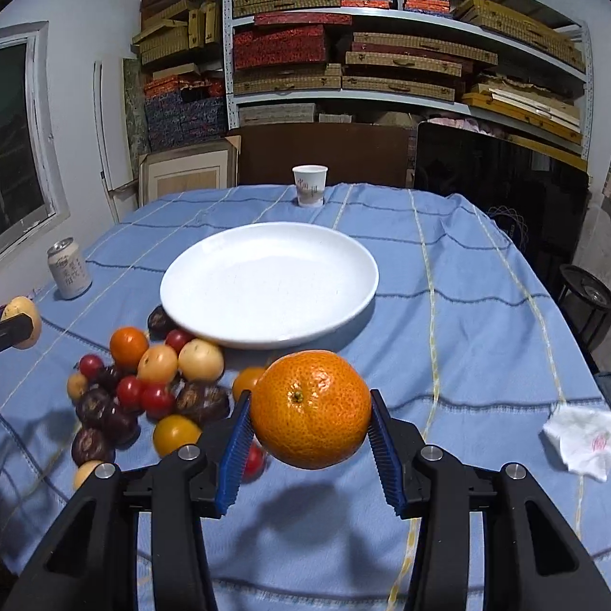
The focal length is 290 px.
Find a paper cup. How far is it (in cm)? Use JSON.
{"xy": [310, 185], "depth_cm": 55.6}
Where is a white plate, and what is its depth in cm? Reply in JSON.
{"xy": [269, 284], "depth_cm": 35.7}
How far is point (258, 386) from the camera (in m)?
0.11
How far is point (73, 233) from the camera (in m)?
1.07
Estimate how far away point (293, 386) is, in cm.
10.0
